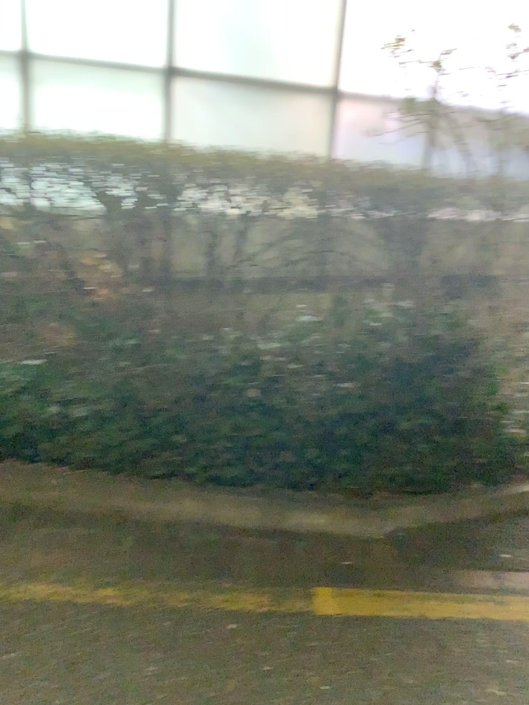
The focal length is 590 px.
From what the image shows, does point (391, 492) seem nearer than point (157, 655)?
No

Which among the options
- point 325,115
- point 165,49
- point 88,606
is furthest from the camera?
point 325,115

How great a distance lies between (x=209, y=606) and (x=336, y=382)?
1.00 metres

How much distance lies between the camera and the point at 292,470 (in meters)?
2.60

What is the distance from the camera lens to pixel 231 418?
2.54 metres

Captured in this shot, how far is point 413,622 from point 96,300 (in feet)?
5.63

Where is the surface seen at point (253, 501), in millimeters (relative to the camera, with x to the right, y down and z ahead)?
(-44, 697, 2609)

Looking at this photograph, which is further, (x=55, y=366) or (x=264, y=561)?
(x=55, y=366)

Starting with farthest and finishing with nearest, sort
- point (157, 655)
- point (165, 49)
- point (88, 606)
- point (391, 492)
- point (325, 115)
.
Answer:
point (325, 115), point (165, 49), point (391, 492), point (88, 606), point (157, 655)

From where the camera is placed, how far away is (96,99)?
3.14 meters

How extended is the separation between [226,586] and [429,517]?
1.00 m

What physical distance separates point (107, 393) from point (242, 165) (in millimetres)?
1143

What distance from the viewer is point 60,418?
266cm

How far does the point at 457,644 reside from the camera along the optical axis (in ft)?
6.57

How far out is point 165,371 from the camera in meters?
2.56

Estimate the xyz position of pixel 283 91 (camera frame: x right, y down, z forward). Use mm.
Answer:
(120, -1498, 3455)

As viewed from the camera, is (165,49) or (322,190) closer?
(322,190)

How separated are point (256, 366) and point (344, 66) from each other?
2.09m

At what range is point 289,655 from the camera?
1.88 metres

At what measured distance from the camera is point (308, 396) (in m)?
2.51

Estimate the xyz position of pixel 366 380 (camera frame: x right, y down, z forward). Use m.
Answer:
(0.43, 0.15, 2.46)

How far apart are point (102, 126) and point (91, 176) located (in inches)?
46.7

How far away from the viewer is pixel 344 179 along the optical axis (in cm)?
218
